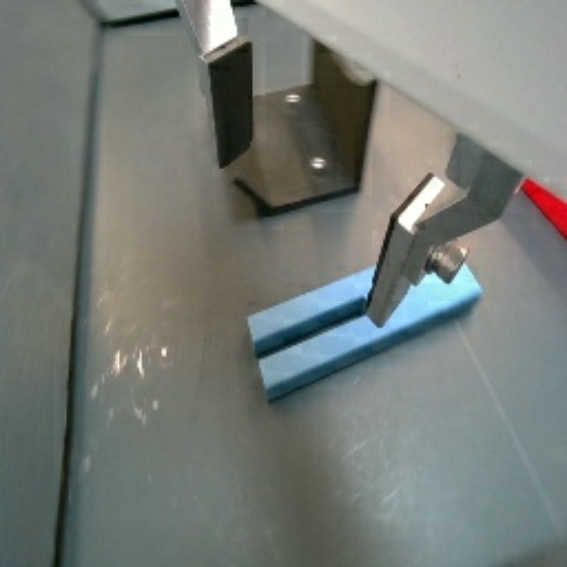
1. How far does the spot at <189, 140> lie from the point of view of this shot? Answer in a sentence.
Measured from the camera, the spot at <189, 140> is 32.7 centimetres away.
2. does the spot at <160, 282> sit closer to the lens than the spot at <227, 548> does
no
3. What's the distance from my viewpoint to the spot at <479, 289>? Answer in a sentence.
The photo places the spot at <479, 289> at a depth of 22.6 centimetres.
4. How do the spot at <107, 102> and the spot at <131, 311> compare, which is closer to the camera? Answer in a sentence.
Depth-wise, of the spot at <107, 102> and the spot at <131, 311>, the nearer is the spot at <131, 311>.
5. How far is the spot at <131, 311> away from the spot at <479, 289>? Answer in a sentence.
From the spot at <131, 311> to the spot at <479, 289> it is 23.5 centimetres.
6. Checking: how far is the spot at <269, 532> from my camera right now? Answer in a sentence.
The camera sees the spot at <269, 532> at a depth of 17.9 centimetres.
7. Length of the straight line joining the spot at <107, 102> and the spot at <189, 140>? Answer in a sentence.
The segment joining the spot at <107, 102> and the spot at <189, 140> has a length of 10.7 centimetres.
